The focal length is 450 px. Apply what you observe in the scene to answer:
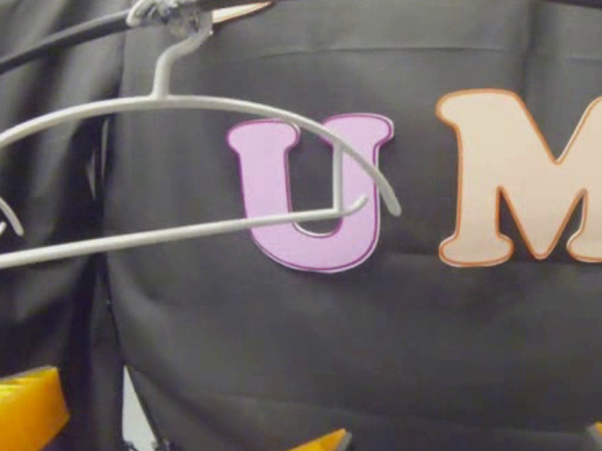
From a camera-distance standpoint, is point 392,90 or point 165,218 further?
point 165,218

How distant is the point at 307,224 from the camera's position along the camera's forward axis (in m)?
0.74

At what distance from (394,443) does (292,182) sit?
0.58m

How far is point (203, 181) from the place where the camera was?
0.83 meters

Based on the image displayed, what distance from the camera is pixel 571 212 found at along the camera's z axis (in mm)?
578

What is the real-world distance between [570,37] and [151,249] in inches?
34.53

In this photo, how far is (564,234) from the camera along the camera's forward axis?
0.59m

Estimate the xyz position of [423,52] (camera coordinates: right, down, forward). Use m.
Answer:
(0.174, -0.321, 0.639)

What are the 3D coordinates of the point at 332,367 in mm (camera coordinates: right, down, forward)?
(44, 284, 744)

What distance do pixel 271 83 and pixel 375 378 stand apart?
2.034 feet

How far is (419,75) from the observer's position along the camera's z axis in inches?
25.38

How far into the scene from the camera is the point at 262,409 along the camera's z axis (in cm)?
80.3

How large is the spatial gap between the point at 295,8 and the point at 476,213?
54.1cm

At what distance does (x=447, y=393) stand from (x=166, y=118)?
807 millimetres

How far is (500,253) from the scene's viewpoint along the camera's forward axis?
62.7 cm

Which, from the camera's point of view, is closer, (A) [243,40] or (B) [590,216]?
(B) [590,216]

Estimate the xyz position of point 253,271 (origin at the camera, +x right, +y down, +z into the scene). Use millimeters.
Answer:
(-87, 88, 776)

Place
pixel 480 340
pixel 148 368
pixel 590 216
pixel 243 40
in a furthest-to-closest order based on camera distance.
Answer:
pixel 148 368
pixel 243 40
pixel 480 340
pixel 590 216

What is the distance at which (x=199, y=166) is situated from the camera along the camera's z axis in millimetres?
831

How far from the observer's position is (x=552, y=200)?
0.58 m

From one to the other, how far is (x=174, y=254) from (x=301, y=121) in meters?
0.59

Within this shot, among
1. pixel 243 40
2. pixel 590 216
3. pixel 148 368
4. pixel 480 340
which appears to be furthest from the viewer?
pixel 148 368

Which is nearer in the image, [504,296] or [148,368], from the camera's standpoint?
[504,296]
